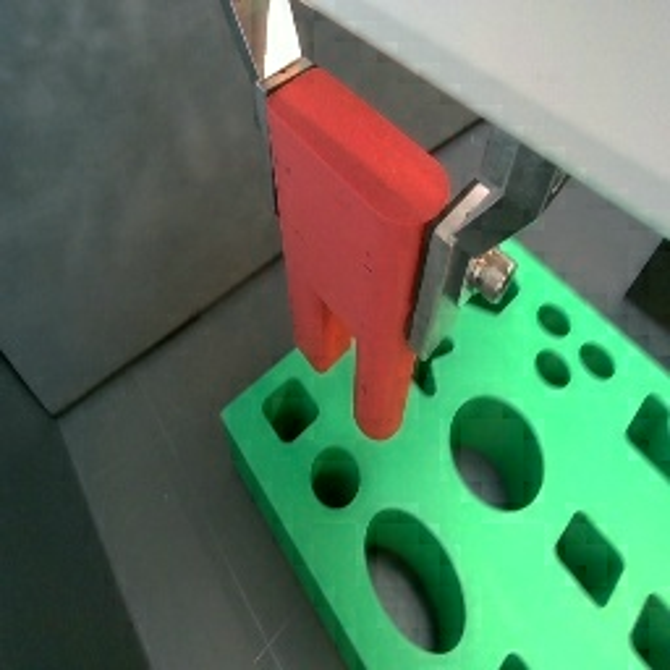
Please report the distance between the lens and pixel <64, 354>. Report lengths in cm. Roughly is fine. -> roughly 28 centimetres
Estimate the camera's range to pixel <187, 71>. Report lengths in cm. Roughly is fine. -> roughly 31 centimetres
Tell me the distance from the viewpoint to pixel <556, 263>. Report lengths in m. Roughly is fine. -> roughly 0.37 metres
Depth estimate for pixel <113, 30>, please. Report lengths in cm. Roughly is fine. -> roughly 28 centimetres
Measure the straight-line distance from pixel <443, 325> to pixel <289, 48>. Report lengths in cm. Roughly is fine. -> roughly 9 centimetres
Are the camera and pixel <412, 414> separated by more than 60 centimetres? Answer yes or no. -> no
